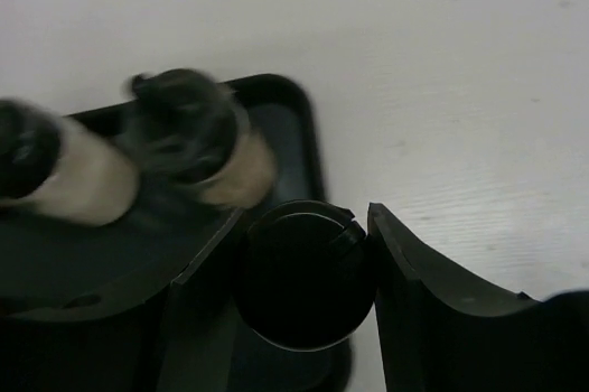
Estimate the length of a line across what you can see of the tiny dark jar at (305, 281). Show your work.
True span ≈ 4.1 cm
Edge pixels: (305, 201), (305, 351)
Span in the image = 351 − 201 = 150 px
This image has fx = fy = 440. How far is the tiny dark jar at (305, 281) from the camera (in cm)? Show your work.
Distance from the camera = focal length × true span / span in the image = 440 × 4.1 / 150 = 12.0 cm
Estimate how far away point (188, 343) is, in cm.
8.4
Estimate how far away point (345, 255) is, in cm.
12.2
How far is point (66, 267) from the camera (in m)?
0.332
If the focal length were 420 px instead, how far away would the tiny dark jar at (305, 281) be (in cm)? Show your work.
Distance from the camera = focal length × true span / span in the image = 420 × 4.1 / 150 = 11.5 cm
